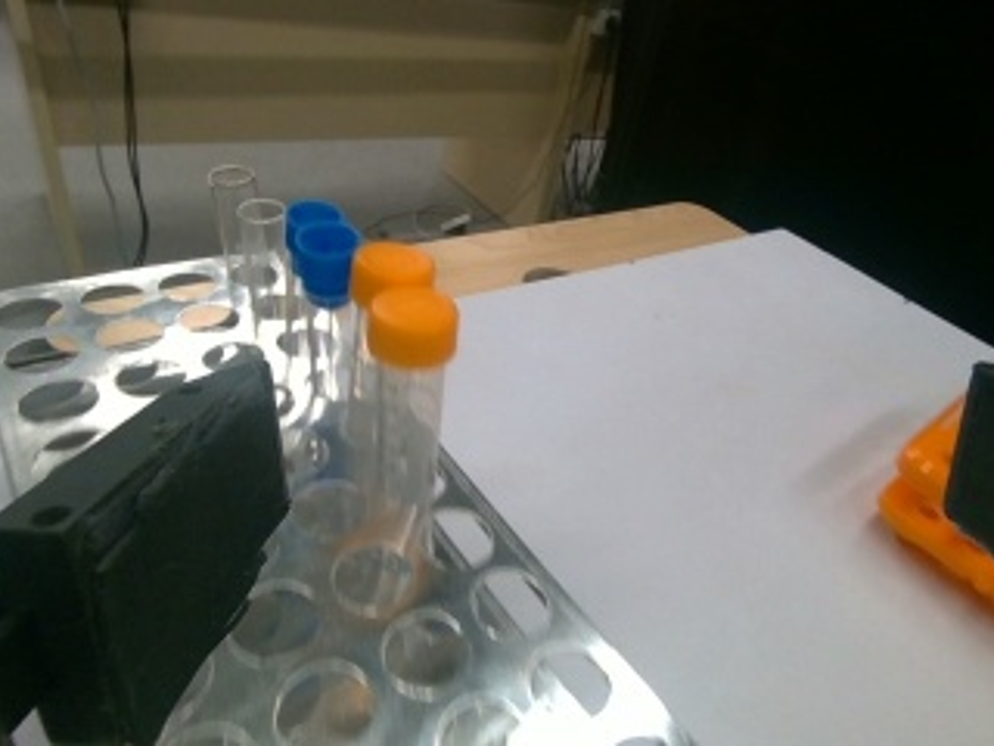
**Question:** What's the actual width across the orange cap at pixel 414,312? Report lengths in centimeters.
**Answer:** Roughly 1.9 cm.

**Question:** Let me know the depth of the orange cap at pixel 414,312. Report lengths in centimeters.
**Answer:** Roughly 15.3 cm.

